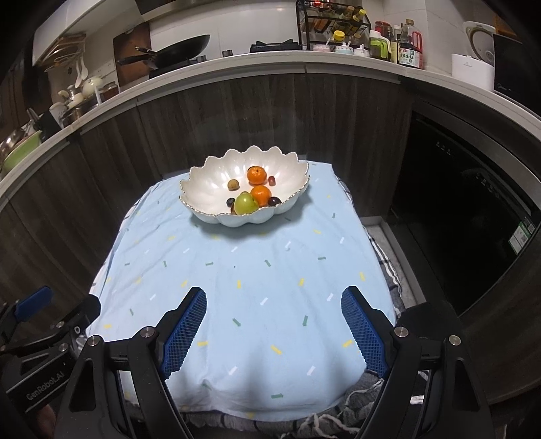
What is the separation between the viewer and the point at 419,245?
0.682 m

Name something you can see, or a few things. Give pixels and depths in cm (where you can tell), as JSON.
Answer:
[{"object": "kitchen counter", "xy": [338, 64], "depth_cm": 48.3}, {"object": "reddish grape", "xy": [271, 181], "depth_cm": 48.8}, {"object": "green apple", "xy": [246, 203], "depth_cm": 38.8}, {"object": "wok", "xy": [183, 51]}, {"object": "rice cooker", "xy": [480, 37]}, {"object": "checked blanket", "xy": [385, 263], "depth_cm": 31.7}]

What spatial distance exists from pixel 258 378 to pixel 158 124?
786mm

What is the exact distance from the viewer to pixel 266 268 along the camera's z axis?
33.5 centimetres

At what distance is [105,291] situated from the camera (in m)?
0.303

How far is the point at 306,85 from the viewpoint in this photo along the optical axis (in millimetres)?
544

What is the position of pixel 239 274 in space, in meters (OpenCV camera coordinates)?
(-0.055, 0.067, 0.331)

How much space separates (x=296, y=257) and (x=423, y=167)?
0.615 meters

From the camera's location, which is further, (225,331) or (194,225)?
(194,225)

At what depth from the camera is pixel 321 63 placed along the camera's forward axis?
1.588ft

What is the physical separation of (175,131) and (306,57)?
506 millimetres

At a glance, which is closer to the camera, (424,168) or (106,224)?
(424,168)

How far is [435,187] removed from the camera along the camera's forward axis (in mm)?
537

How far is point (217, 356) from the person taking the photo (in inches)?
9.11

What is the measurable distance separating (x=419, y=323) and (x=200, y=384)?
30.9 centimetres

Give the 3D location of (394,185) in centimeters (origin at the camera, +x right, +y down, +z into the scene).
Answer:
(52.9, -20.6, 79.1)

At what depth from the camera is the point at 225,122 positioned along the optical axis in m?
0.624

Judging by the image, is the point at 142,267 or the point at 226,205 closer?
the point at 142,267
